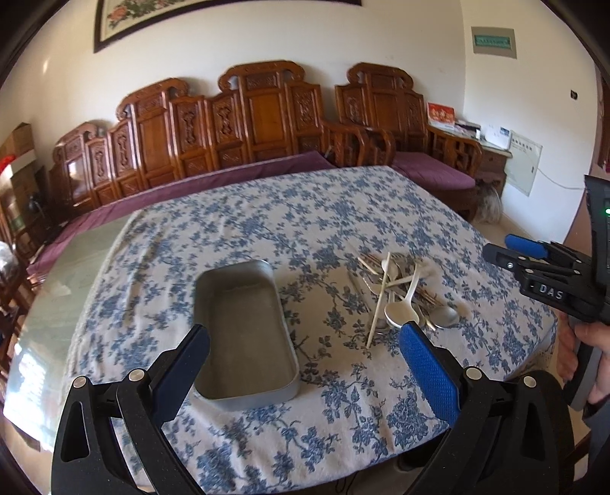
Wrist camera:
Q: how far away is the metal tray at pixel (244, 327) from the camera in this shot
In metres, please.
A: The camera is 0.330 meters from the metal tray at pixel (244, 327).
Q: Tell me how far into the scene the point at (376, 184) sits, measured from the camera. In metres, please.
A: Its depth is about 0.703 meters.
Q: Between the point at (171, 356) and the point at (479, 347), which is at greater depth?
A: My answer is the point at (479, 347).
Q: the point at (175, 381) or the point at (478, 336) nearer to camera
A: The point at (175, 381) is nearer.
